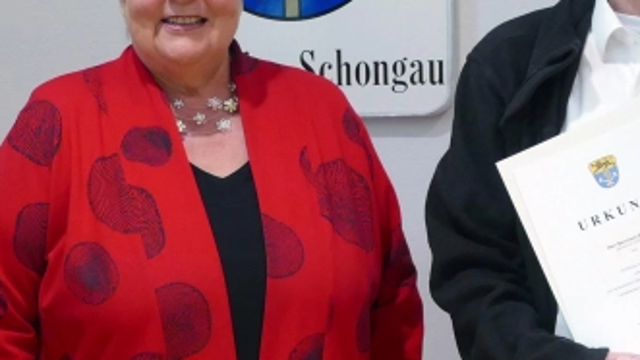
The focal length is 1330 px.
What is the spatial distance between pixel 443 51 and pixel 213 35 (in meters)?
0.68

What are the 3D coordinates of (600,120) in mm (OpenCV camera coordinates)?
(352, -75, 1734)

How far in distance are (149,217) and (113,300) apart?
13 centimetres

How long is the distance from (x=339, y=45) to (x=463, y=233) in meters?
0.73

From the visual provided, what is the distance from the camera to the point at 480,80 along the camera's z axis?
1.92 metres

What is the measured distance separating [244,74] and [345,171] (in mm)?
217

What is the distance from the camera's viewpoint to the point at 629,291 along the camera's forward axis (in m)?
1.72

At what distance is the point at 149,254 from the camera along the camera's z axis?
6.07ft

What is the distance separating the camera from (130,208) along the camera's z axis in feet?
6.14

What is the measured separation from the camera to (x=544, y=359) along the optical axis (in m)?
1.74

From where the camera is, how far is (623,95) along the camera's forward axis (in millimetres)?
1897

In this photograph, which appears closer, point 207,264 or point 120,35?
point 207,264

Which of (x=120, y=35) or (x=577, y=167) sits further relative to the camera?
(x=120, y=35)

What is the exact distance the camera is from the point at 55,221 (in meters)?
1.88

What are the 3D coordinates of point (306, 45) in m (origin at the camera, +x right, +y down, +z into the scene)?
(-0.03, -0.26, 2.53)

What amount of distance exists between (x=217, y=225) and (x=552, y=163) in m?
0.48

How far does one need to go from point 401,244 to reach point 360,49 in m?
0.55

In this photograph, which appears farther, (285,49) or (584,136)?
(285,49)

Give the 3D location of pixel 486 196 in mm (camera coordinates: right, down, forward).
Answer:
(227, 22, 1875)

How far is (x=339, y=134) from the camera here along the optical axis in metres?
2.05

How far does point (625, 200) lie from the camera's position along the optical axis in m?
1.72
